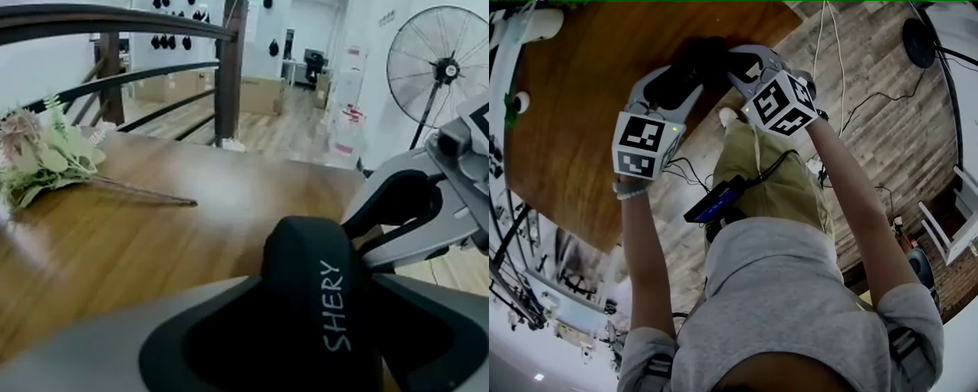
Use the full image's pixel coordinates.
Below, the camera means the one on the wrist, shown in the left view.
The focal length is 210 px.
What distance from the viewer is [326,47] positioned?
4.697 meters

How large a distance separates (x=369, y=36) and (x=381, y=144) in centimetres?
153.9

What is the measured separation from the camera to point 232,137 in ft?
5.945

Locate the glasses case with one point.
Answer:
(314, 306)

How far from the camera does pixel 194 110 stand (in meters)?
3.064

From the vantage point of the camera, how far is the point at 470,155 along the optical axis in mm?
88

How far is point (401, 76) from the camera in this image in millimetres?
934

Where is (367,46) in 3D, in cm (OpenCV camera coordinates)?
(130.3, -174.9, 174.0)

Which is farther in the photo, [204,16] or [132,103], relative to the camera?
[132,103]

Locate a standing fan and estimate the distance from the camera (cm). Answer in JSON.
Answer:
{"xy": [446, 71], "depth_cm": 70.1}

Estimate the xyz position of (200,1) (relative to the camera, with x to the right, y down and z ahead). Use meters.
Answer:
(-0.948, -3.038, 2.657)

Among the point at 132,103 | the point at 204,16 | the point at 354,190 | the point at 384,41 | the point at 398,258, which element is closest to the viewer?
the point at 398,258

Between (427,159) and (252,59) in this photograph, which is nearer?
(427,159)

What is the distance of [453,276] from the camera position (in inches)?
29.70

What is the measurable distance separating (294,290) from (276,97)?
3.106 meters

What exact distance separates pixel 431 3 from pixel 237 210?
177.0 cm

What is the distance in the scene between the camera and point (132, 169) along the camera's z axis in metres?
0.294

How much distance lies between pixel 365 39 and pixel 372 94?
0.876 m

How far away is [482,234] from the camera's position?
0.078 m
